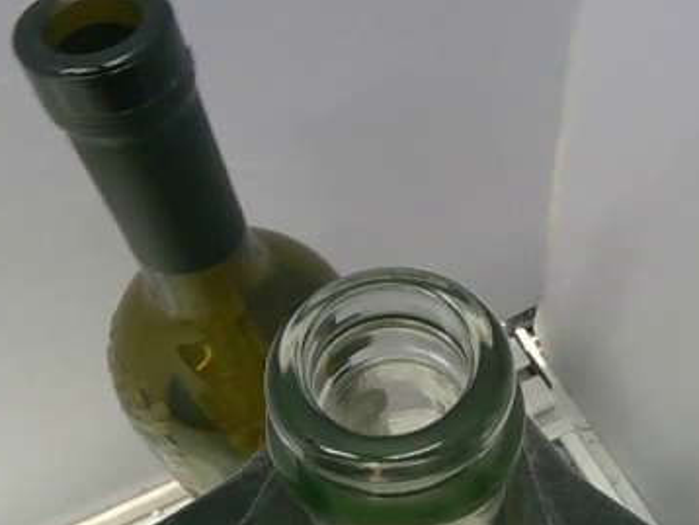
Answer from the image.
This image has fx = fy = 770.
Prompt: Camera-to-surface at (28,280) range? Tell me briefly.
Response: It's 11.5 in away.

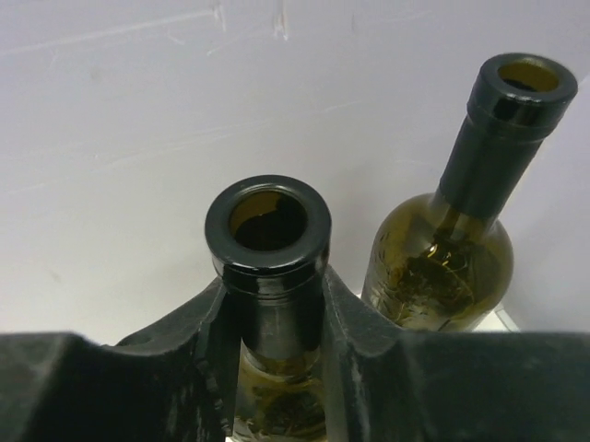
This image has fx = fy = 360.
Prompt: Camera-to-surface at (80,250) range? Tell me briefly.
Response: It's 8.4 in away.

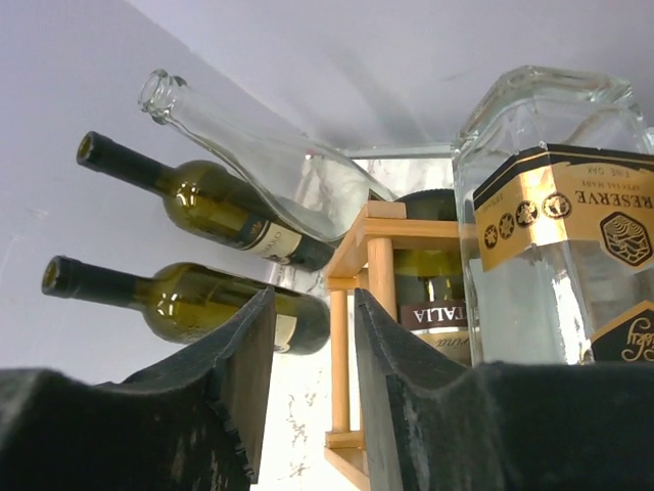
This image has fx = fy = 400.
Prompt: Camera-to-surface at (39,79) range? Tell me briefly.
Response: It's 13.9 in away.

